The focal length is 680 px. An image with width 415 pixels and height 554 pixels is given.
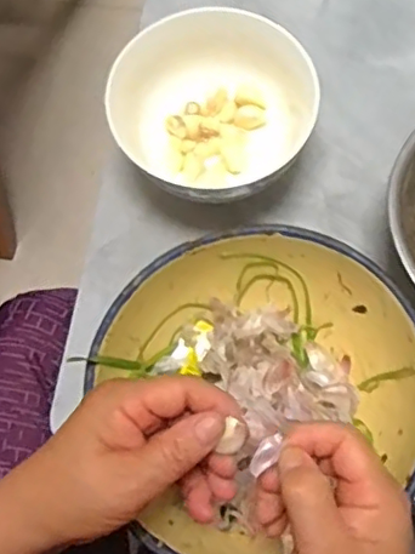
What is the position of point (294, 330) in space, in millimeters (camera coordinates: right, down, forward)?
(57, 35, 439)

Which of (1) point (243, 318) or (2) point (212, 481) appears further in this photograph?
(1) point (243, 318)

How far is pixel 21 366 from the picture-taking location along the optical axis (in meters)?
0.476

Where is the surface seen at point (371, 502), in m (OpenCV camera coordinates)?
(0.071, 0.097, 0.292)

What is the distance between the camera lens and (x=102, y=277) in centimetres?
50.3

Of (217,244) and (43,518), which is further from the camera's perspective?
(217,244)

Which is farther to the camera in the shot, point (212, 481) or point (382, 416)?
point (382, 416)

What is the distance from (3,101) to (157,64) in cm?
75.3

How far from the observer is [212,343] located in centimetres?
43.6

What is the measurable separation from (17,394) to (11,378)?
0.47 inches

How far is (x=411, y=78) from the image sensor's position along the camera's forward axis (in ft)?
1.747

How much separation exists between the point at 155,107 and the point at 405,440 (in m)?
0.286

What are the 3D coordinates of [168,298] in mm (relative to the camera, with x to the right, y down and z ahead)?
(-25, 14, 430)

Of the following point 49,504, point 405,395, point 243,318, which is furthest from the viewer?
point 243,318

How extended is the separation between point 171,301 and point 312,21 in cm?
27.9

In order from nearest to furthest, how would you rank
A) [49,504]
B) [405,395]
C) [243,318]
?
[49,504]
[405,395]
[243,318]

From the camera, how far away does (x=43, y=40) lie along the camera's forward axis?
1.157 meters

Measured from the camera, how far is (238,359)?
0.425m

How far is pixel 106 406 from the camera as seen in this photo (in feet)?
1.034

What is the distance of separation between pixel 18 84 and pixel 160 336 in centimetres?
86.0

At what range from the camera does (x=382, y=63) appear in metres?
0.537

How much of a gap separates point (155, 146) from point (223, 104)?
6.7cm

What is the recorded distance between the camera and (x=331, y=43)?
0.542 metres
